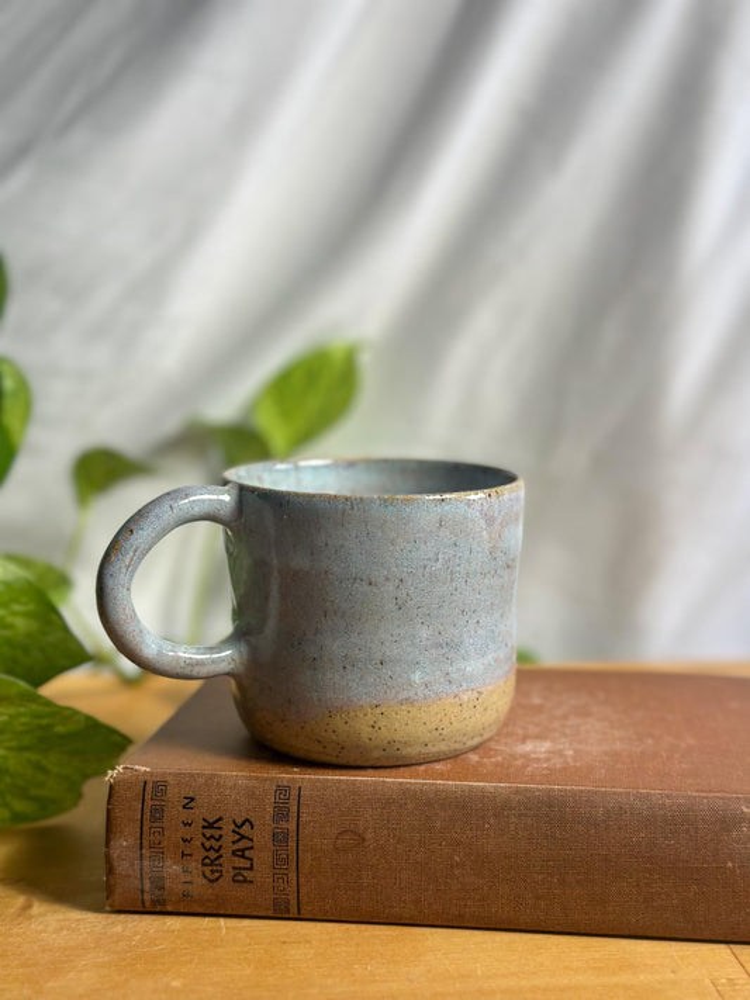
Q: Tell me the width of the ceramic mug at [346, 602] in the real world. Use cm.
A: 12 cm.
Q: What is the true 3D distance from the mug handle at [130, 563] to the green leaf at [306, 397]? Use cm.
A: 21 cm.
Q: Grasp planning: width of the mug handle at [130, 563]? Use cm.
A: 4 cm.
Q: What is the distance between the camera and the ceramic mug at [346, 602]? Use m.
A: 0.46 m.
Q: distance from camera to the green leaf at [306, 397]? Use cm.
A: 66 cm.
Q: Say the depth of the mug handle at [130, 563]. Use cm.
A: 46 cm.
